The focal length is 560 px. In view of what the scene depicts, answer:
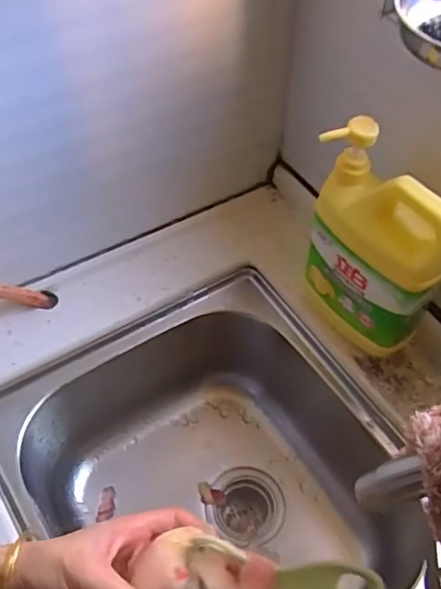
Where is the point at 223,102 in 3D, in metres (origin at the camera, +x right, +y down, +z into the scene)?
(0.004, -0.217, 0.676)

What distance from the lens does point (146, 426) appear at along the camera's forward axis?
78.9 centimetres

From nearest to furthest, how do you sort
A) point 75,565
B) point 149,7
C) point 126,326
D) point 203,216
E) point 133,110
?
1. point 75,565
2. point 149,7
3. point 133,110
4. point 126,326
5. point 203,216

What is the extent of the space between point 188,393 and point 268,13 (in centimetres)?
48.3

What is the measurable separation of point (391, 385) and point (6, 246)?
18.27 inches

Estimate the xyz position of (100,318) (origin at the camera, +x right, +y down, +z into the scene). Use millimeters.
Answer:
(-143, 32, 681)

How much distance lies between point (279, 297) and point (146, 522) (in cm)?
39.1

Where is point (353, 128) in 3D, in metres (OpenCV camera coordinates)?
(0.117, -0.142, 0.504)

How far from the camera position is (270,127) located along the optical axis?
73.3 cm

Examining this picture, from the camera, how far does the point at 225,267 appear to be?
0.732 meters

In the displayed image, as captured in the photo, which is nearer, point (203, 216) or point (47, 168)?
point (47, 168)

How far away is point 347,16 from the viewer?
1.916 feet

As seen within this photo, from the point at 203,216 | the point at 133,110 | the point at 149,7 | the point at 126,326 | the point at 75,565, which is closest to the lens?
the point at 75,565

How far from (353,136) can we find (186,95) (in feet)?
0.717

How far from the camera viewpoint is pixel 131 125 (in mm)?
633

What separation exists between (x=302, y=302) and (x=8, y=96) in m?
0.382

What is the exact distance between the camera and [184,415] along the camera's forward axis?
0.802 meters

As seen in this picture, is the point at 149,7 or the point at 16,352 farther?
the point at 16,352

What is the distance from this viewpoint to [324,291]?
63.4 centimetres

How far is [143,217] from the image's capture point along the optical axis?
726 mm

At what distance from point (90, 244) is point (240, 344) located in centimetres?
24.0

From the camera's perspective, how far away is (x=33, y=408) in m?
0.634
